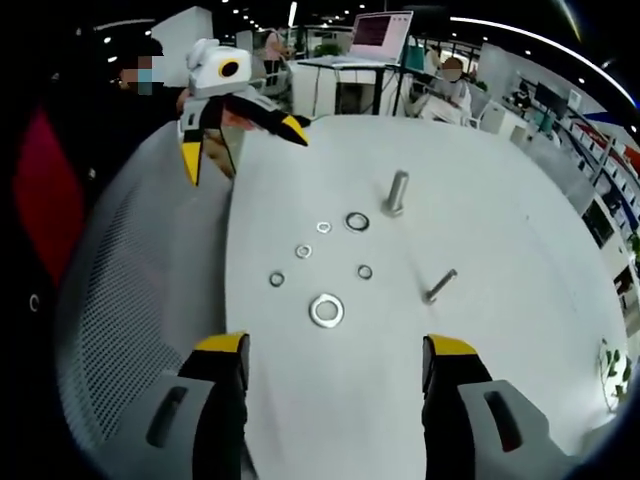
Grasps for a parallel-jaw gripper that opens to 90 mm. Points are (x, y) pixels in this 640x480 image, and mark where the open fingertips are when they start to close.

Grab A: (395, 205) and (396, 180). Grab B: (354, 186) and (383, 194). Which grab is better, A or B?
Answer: A

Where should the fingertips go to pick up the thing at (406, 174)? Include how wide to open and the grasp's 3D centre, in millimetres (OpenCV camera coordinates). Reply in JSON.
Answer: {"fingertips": [[386, 183], [409, 201]], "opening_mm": 42, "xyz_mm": [93, -70, 266]}

